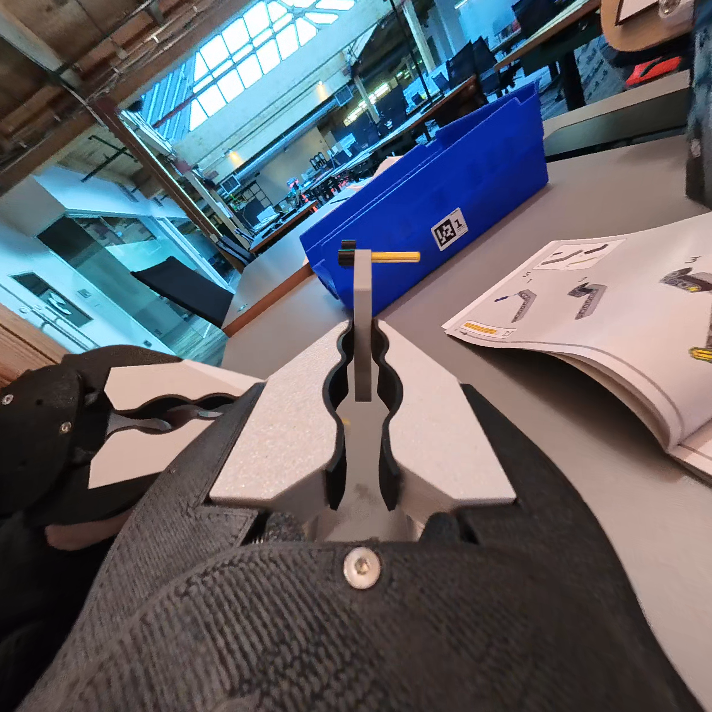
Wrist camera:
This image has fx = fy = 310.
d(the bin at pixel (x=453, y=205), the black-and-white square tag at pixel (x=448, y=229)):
25 millimetres
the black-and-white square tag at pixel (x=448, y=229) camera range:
348 millimetres
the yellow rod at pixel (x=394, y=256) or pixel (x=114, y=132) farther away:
pixel (x=114, y=132)
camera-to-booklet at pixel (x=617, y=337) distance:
125 millimetres
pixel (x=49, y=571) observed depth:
230 millimetres
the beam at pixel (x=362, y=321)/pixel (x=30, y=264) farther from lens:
pixel (x=30, y=264)
